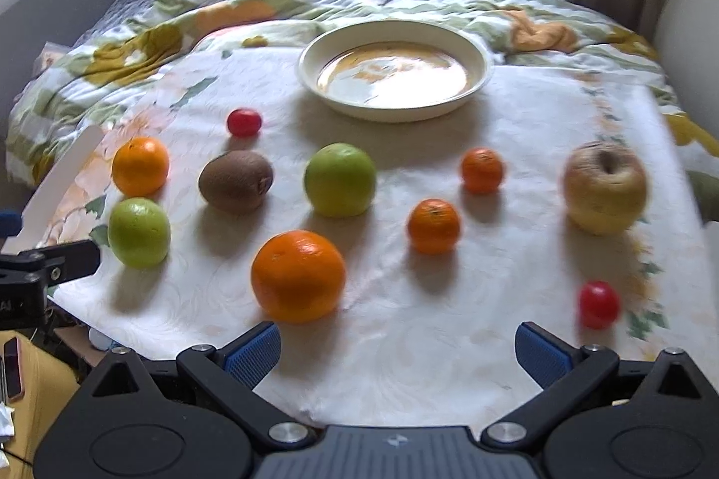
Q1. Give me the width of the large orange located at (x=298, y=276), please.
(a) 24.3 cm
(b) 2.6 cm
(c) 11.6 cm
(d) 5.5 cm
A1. d

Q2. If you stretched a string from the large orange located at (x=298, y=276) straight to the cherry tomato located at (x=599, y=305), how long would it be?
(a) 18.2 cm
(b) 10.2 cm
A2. a

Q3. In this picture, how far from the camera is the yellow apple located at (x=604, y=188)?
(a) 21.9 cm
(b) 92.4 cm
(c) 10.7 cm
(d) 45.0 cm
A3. a

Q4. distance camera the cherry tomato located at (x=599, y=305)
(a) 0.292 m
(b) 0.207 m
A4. b

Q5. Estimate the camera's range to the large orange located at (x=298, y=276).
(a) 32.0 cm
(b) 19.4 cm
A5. b

